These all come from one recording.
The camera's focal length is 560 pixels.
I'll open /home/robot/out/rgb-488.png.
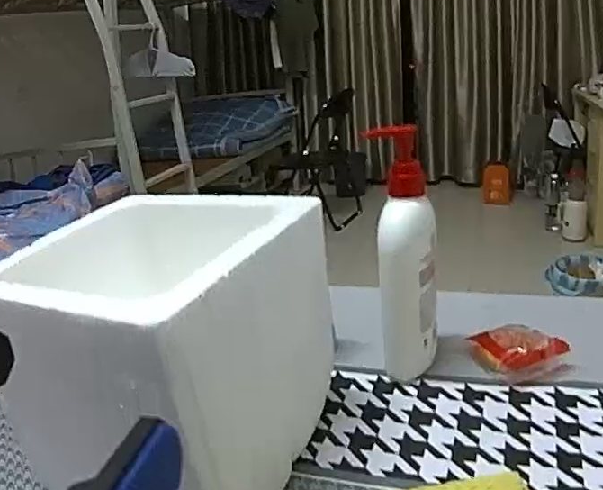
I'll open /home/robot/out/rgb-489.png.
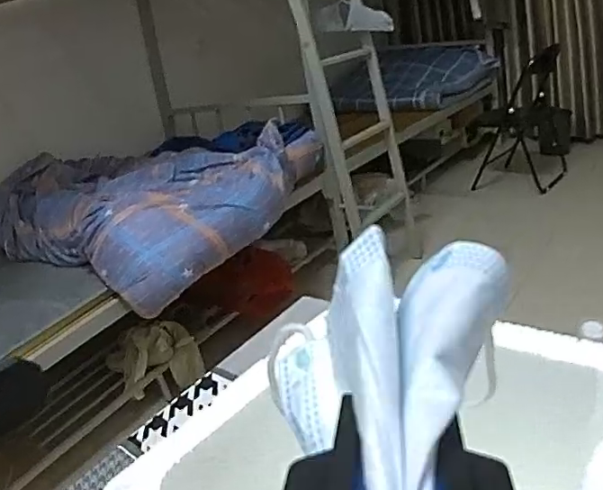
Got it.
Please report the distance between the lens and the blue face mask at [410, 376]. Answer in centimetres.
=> Around 10.6cm.
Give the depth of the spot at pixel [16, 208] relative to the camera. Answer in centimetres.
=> Roughly 183.1cm from the viewpoint.
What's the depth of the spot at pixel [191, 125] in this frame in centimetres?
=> The spot at pixel [191, 125] sits about 269.3cm away.
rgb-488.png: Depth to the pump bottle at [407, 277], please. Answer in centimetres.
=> Somewhere near 39.6cm.
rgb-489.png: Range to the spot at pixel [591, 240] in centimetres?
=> I'd say 209.3cm.
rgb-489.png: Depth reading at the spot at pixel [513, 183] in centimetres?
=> Its depth is about 283.9cm.
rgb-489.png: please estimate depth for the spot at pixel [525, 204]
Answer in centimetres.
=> It's roughly 255.6cm from the lens.
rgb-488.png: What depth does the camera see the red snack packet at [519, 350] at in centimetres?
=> 40.6cm from the camera.
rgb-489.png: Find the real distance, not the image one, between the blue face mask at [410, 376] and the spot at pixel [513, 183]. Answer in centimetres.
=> That's roughly 297.7cm.
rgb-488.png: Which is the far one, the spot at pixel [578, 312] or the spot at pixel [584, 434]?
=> It would be the spot at pixel [578, 312].
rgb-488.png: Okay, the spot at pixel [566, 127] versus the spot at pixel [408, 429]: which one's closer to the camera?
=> I'd say the spot at pixel [408, 429].
